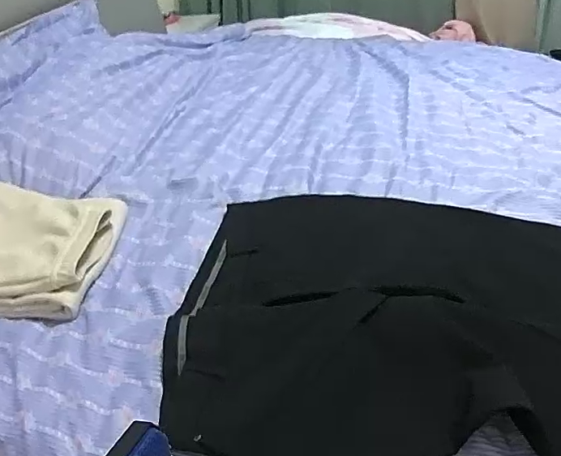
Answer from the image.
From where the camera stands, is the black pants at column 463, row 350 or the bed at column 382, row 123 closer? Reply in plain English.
Comparing how far the black pants at column 463, row 350 and the bed at column 382, row 123 are from the camera, the nearer is the black pants.

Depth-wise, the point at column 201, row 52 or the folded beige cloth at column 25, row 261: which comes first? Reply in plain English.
The nearer to the camera, of the point at column 201, row 52 and the folded beige cloth at column 25, row 261, is the folded beige cloth at column 25, row 261.

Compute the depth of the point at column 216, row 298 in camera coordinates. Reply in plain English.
The z-distance from the camera to the point at column 216, row 298 is 65.2 cm.

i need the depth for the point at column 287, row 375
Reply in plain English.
The point at column 287, row 375 sits 50.9 cm from the camera.

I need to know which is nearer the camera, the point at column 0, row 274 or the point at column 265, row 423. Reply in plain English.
Comparing the point at column 0, row 274 with the point at column 265, row 423, the nearer to the camera is the point at column 265, row 423.

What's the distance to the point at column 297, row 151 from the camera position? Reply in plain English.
The image puts the point at column 297, row 151 at a depth of 94.5 cm.

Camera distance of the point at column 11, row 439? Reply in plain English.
In camera coordinates, the point at column 11, row 439 has a depth of 48.6 cm.

